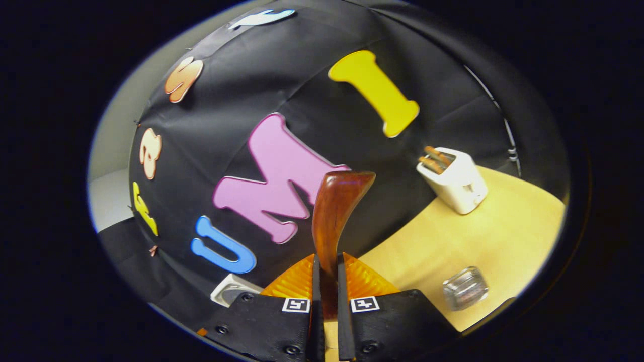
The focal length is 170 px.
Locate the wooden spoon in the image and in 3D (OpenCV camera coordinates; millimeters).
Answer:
(335, 215), at (7, 21, 96)

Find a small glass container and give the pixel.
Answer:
(466,287)

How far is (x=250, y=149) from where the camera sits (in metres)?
0.394

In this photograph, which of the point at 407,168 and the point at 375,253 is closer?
the point at 407,168

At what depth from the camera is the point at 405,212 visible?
53.5 centimetres

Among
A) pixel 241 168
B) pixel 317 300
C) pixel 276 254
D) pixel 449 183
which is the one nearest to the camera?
pixel 317 300

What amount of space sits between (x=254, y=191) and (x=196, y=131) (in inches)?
11.92

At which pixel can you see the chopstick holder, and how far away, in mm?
(455,181), 299 mm

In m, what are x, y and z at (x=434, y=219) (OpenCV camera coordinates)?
(0.386, 0.133, 0.450)

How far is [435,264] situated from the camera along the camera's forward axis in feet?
1.031

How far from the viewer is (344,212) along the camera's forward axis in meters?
0.096

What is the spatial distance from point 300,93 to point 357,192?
1.296 ft

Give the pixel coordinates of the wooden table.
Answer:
(503, 237)

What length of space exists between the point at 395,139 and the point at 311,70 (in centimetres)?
33.0

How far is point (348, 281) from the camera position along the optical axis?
0.292 feet

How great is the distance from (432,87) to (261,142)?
569mm

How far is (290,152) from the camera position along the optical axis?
0.406 m

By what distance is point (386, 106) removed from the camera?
1.255 feet

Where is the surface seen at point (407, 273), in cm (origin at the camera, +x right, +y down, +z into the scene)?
(25.7, 30.5, 37.6)

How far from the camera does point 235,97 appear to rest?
34.7 cm

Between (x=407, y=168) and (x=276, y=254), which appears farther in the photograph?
(x=276, y=254)
